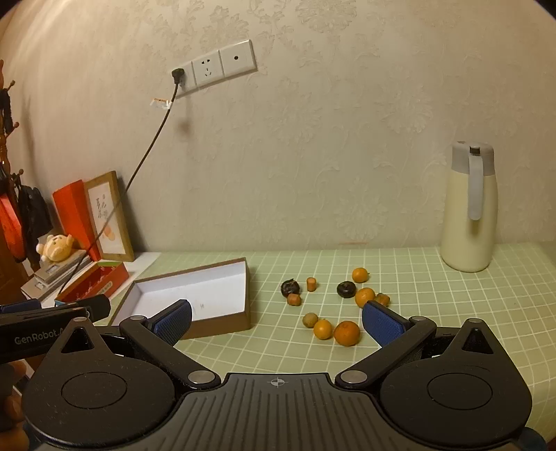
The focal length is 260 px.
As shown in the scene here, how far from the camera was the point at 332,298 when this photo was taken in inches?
19.63

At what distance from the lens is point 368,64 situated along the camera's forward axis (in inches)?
17.65

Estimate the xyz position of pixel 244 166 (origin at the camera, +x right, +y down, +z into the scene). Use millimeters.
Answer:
(-89, -188, 652)

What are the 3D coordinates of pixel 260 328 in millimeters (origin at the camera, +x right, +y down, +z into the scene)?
(-34, 165, 461)

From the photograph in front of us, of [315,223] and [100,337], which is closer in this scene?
[100,337]

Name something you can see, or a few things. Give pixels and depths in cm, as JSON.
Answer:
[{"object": "cream thermos", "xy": [468, 207], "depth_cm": 36.6}]

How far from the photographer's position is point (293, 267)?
624mm

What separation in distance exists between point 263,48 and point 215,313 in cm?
61.3

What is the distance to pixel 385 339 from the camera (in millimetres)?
104

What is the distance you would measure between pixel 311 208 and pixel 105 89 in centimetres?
82.7

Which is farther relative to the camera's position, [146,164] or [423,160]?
[146,164]

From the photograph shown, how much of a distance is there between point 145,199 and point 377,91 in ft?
2.544

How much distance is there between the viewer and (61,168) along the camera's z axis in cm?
90.3

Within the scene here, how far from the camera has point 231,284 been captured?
1.988 ft

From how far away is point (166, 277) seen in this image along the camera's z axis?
62.7 cm

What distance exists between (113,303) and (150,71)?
0.685m

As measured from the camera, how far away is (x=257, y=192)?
67.6 cm

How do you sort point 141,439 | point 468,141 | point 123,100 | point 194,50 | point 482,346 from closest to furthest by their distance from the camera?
point 141,439 < point 482,346 < point 468,141 < point 194,50 < point 123,100
